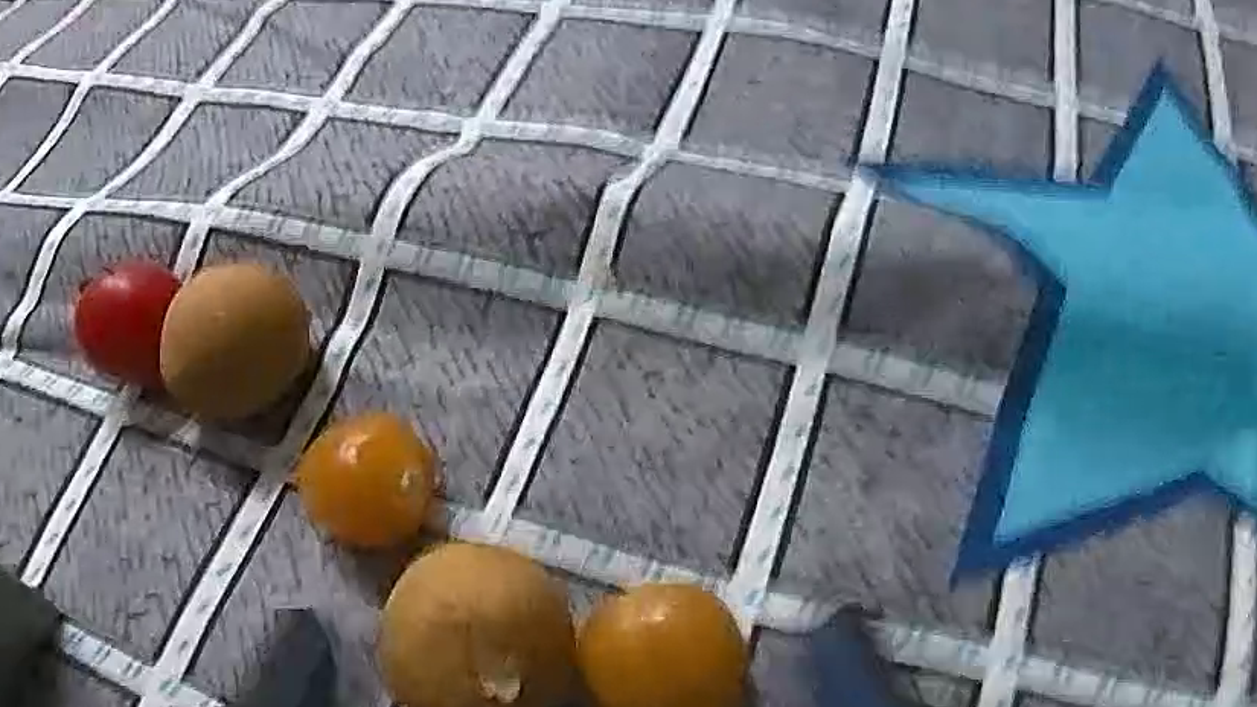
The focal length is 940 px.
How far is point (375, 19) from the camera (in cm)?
21.6
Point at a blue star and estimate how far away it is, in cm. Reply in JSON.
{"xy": [1198, 349], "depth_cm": 13.5}
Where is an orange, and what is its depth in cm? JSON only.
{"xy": [655, 652], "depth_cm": 11.2}
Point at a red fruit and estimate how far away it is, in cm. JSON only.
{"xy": [122, 308], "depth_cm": 15.3}
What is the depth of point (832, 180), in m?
0.169
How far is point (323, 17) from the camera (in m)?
0.220
